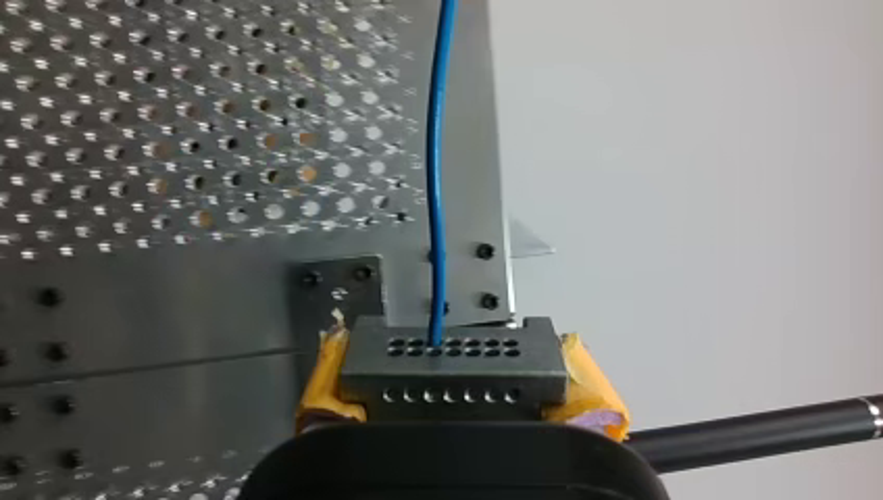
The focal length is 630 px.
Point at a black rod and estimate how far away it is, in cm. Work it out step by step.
Pixel: (761, 426)
Endpoints: (754, 415), (760, 456)
Size in the image = √((760 − 754)² + (456 − 415)²) = 41 px
True size ≈ 2.7 cm
Depth = focal length × true size ÷ size in the image = 630 × 2.7 ÷ 41 = 41.5 cm
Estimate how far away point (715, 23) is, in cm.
39.7
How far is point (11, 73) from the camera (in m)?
0.334
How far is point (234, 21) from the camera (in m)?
0.346
